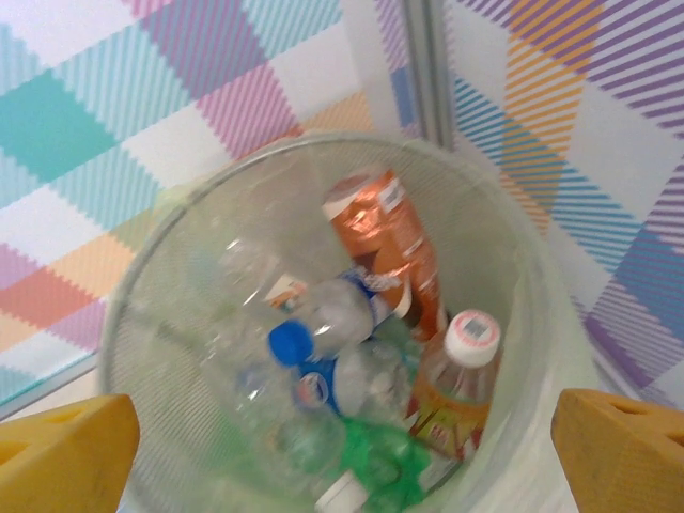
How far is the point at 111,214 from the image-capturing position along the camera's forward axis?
0.484 m

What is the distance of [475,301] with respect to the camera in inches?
12.01

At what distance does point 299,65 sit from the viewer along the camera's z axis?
0.450m

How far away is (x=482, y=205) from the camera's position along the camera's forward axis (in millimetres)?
241

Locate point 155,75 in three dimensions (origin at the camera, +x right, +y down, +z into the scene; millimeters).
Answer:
(-172, -173, 395)

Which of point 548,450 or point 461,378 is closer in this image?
point 548,450

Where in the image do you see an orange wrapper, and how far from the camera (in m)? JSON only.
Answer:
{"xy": [385, 239], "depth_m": 0.278}

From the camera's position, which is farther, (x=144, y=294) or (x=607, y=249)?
(x=607, y=249)

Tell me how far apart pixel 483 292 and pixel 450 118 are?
1.092ft

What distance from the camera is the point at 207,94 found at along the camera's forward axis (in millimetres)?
430

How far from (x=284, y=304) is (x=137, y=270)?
0.355ft

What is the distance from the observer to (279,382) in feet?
1.084

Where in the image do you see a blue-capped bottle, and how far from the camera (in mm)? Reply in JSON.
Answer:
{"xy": [321, 342], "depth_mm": 316}

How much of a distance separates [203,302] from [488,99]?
14.01 inches

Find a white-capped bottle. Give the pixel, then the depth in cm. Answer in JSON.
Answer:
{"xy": [461, 374], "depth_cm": 26.0}

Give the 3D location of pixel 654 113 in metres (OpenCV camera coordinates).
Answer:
(0.209, -0.095, 0.273)

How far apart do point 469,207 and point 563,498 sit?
156mm

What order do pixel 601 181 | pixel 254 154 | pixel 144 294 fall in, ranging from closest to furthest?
pixel 144 294 < pixel 254 154 < pixel 601 181

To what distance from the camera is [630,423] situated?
0.072 metres

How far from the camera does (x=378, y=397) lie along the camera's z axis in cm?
33.0
